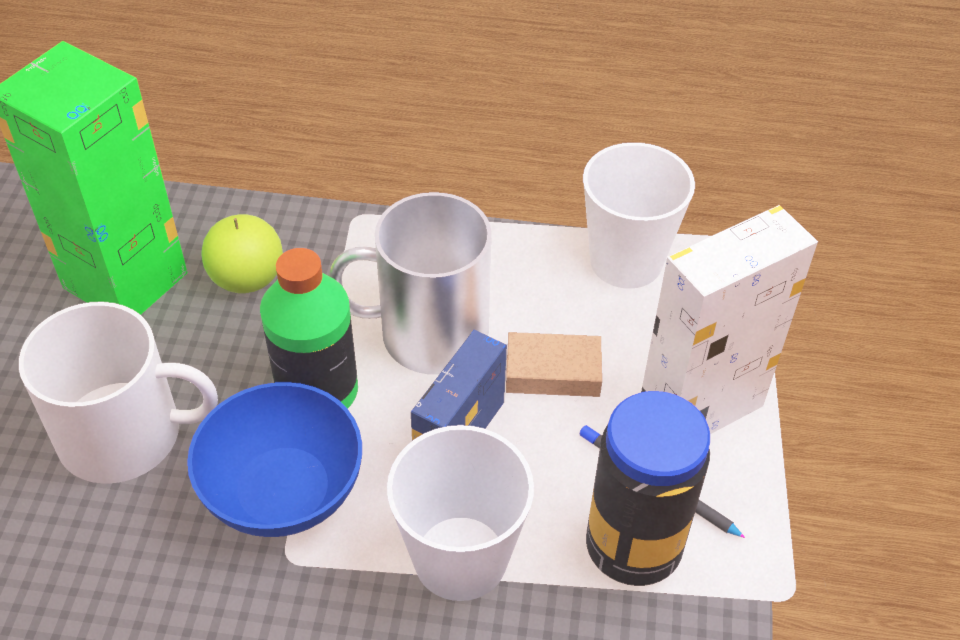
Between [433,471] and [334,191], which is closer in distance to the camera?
[433,471]

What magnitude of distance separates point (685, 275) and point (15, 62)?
1.84 m

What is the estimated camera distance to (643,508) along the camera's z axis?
73.0 cm

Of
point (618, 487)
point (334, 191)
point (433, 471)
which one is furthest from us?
point (334, 191)

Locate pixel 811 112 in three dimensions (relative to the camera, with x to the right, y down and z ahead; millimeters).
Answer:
(597, -374, 2176)

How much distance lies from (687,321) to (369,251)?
0.24 m

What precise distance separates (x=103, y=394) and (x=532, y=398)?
32.1 centimetres

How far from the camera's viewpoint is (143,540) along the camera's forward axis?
32.68 inches

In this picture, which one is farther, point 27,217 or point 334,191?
point 334,191

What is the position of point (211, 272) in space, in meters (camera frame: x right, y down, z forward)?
(-0.210, -0.037, 0.943)

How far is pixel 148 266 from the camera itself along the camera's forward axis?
3.075 feet

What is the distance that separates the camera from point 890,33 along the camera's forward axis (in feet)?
7.63

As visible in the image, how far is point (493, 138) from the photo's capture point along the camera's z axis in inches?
83.53

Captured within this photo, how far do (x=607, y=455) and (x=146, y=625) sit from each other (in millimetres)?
323

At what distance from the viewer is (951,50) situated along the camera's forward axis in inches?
90.32

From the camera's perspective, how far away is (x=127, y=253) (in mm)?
908

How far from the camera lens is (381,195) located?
6.654ft
